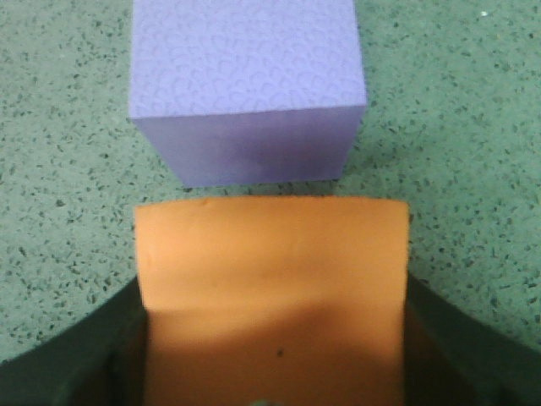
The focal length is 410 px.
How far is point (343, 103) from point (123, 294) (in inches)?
2.66

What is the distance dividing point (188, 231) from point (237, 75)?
4.5cm

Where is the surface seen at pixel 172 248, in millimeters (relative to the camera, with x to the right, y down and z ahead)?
(-20, 13, 84)

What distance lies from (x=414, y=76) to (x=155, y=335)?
142 millimetres

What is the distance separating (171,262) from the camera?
0.08m

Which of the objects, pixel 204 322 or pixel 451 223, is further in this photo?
pixel 451 223

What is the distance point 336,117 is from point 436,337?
58mm

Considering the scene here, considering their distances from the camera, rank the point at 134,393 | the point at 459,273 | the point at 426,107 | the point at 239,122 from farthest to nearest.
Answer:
the point at 426,107
the point at 459,273
the point at 239,122
the point at 134,393

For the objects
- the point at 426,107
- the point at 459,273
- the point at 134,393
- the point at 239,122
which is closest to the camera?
the point at 134,393

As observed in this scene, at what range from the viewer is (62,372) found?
65 mm

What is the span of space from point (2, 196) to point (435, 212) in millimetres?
167

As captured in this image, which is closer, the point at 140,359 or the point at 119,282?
the point at 140,359

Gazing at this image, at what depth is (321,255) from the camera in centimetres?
8.4

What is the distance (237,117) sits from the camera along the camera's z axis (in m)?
0.11

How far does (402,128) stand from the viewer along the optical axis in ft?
0.54

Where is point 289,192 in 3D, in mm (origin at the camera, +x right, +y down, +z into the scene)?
(7, 3, 160)

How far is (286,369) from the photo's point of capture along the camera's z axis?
0.08 metres

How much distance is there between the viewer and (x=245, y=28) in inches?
4.39

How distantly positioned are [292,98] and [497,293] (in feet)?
0.34

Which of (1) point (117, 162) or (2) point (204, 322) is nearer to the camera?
(2) point (204, 322)

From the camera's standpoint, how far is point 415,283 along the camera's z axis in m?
0.10

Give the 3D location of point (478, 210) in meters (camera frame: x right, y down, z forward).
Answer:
(0.076, 0.010, 0.154)

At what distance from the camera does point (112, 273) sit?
15.3 centimetres
